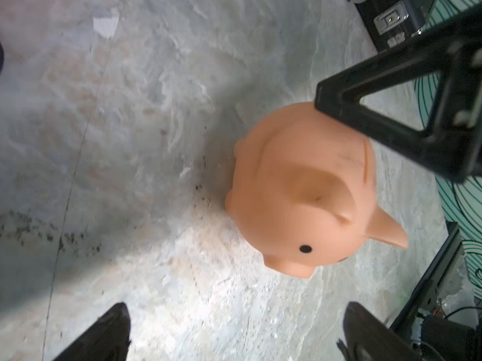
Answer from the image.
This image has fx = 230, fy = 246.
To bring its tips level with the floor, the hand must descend 0.092 m.
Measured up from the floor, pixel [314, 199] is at 0.094 m.
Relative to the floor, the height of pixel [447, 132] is 0.147 m.
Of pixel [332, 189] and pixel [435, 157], pixel [435, 157] is higher.
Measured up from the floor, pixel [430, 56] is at 0.146 m.
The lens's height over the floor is 0.178 m.
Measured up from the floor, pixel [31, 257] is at 0.000 m.
